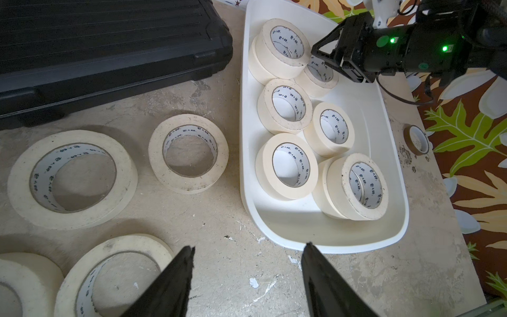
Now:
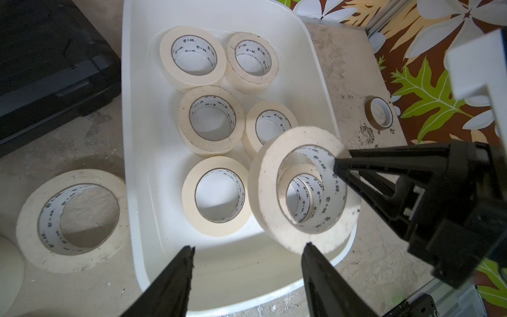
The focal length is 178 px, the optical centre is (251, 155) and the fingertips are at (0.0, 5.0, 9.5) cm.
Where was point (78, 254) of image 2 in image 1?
[186, 177]
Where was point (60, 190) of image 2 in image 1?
[180, 126]
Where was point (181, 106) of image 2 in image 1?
[266, 89]
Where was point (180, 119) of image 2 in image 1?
[265, 98]
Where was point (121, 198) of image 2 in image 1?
[220, 144]
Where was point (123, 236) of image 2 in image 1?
[218, 173]
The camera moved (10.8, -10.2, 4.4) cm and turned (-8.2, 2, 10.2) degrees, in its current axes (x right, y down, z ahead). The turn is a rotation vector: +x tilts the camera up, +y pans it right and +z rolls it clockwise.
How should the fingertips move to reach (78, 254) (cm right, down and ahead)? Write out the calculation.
Same point in image 1: (186, 177)
Lens distortion: small
With the camera's turn undone = (186, 177) rotated by (8.2, -2, -10.2) degrees = (182, 163)
Shift in x = 182 − 78 = 104 px
Pixels from centre = 182 − 251 = -69 px
Depth = (focal length × move right − pixels from centre × move ahead) / shift = (178 × 10.8 − (-69) × 4.4) / 104 = (1922.4 − (-303.6)) / 104 = 2226 / 104 = 21.4 cm
Right of the camera ≈ -20.9 cm
Down from the camera ≈ 11.2 cm
From the fingertips = (right, down, depth) − fingertips = (-20.9, 11.2, 21.4) − (0.0, 5.0, 9.5) = (-20.9, 6.2, 11.9) cm
Between the fingers? no
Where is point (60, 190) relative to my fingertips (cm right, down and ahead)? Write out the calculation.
Same point in image 1: (180, 126)
Lens distortion: small
With the camera's turn undone = (180, 126) rotated by (8.2, -2, -10.2) degrees = (164, 113)
Shift in x = 164 − 60 = 104 px
Pixels from centre = 164 − 251 = -87 px
Depth = (focal length × move right − pixels from centre × move ahead) / shift = (178 × 10.8 − (-87) × 4.4) / 104 = (1922.4 − (-382.8)) / 104 = 2305.2 / 104 = 22.2 cm
Right of the camera ≈ -23.9 cm
Down from the camera ≈ 4.1 cm
From the fingertips = (right, down, depth) − fingertips = (-23.9, 4.1, 22.2) − (0.0, 5.0, 9.5) = (-23.9, -0.9, 12.7) cm
Between the fingers? no
